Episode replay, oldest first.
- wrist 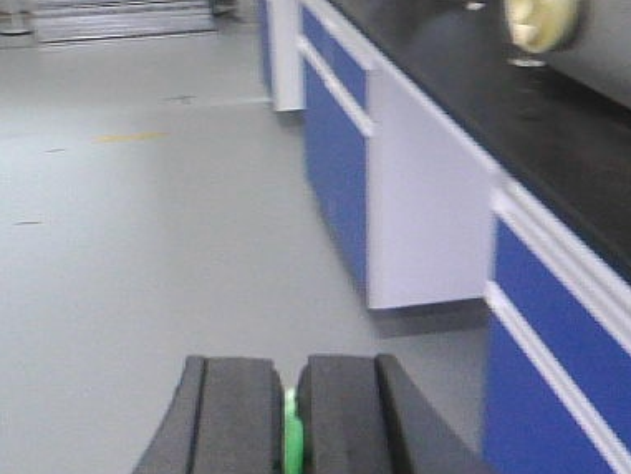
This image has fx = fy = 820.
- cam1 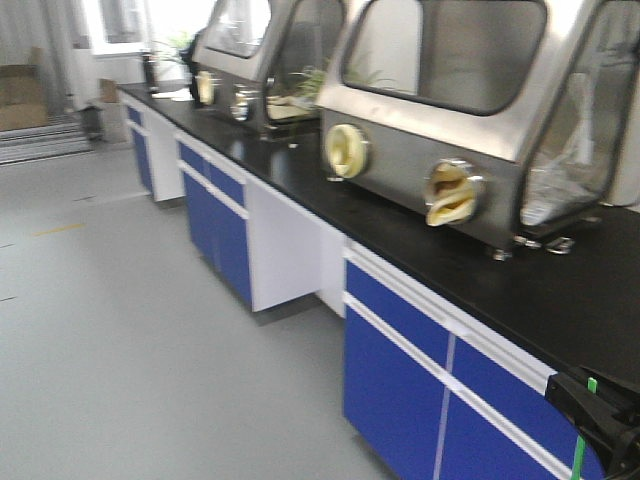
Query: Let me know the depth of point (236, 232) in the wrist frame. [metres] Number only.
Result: 2.40
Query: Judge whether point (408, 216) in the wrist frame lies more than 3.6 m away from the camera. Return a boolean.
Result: False
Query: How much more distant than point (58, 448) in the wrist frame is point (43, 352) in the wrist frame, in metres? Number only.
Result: 0.27
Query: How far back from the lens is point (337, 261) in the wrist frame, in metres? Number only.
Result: 2.24
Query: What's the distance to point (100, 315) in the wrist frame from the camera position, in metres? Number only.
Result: 2.01
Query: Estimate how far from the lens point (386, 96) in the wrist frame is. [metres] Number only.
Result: 1.64
